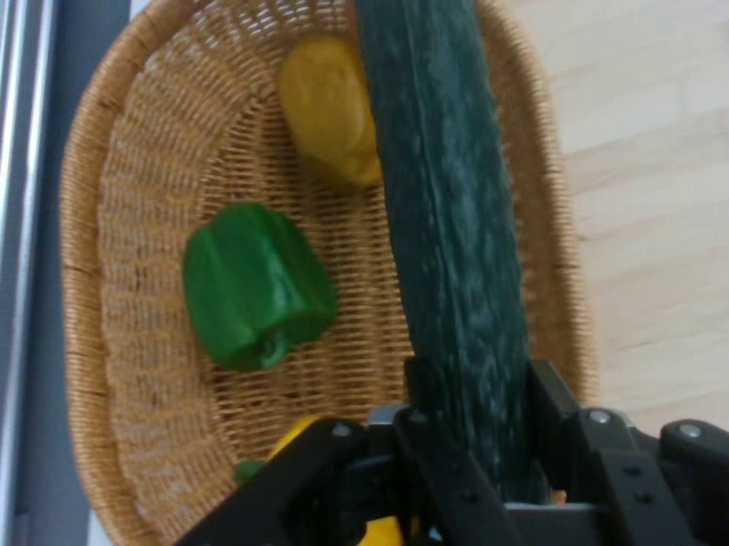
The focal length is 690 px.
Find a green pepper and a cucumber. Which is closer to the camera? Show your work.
Green pepper: at (256, 284), depth ≈ 35.5 cm
Cucumber: at (450, 226), depth ≈ 15.7 cm
Depths: 15.7 < 35.5
Closer to the camera: cucumber
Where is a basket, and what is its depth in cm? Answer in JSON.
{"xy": [113, 341], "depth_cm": 38.6}
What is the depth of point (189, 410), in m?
0.405
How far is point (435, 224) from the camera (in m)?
0.158
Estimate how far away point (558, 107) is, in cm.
39.6
